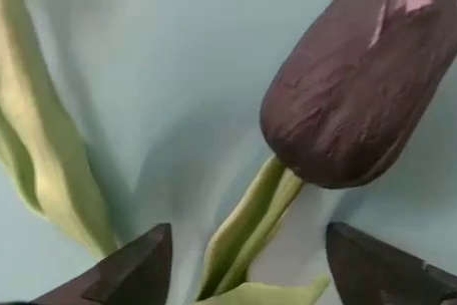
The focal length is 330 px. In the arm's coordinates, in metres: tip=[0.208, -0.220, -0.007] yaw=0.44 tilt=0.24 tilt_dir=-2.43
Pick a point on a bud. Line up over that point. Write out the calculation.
Bud: pixel (353, 88)
Where the gripper would land: (257, 235)
Gap right in the image ~ 0.021 m
Gap up in the image ~ 0.051 m
Image right, in the arm's axes = (cos(yaw), sin(yaw)) = (cos(0.44), sin(0.44)) = (0.905, 0.426)
Image up, in the arm's axes = (-sin(yaw), cos(yaw)) = (-0.426, 0.905)
Move = gap right * image right + gap up * image up = 0.021 * (0.905, 0.426) + 0.051 * (-0.426, 0.905) = (-0.003, 0.055) m
Goal = tip + move = (0.208, -0.220) + (-0.003, 0.055) = (0.205, -0.165) m
Distance to move = sqrt((-0.003)**2 + 0.055**2) = 0.055 m
Lined up already (within 0.02 m)? 0.055 >= 0.02, so no
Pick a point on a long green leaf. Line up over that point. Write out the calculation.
Long green leaf: pixel (257, 304)
Where the gripper would land: (257, 235)
Gap right in the image ~ 0.003 m
Gap up in the image ~ -0.016 m
Image right, in the arm's axes = (cos(yaw), sin(yaw)) = (cos(0.44), sin(0.44)) = (0.905, 0.426)
Image up, in the arm's axes = (-sin(yaw), cos(yaw)) = (-0.426, 0.905)
Move = gap right * image right + gap up * image up = 0.003 * (0.905, 0.426) + (-0.016) * (-0.426, 0.905) = (0.010, -0.013) m
Goal = tip + move = (0.208, -0.220) + (0.010, -0.013) = (0.218, -0.233) m
Distance to move = sqrt(0.010**2 + (-0.013)**2) = 0.016 m
Lined up already (within 0.02 m)? 0.016 < 0.02, so yes
